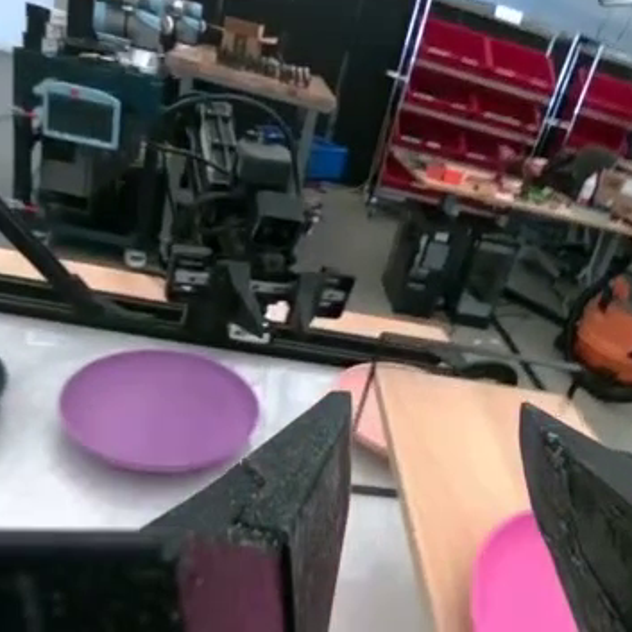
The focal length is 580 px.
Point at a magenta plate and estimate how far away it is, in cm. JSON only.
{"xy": [156, 405], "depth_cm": 61.0}
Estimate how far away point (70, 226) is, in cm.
262.7
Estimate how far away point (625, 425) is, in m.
2.618
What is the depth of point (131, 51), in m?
2.365
